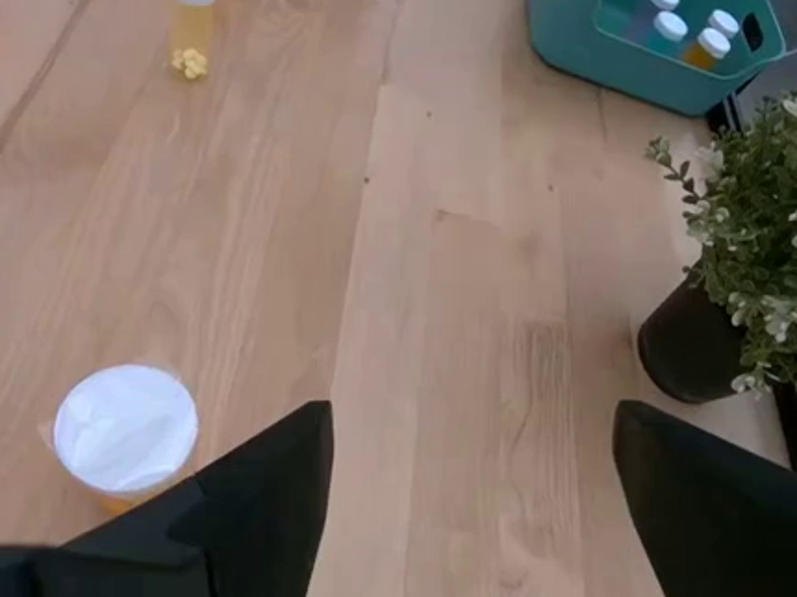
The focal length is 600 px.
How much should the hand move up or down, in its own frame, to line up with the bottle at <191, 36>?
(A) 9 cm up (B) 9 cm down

A

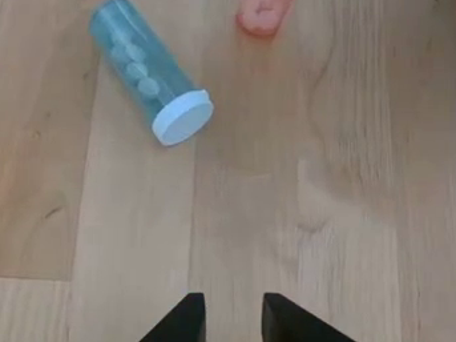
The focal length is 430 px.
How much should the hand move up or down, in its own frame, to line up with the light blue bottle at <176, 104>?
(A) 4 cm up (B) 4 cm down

A

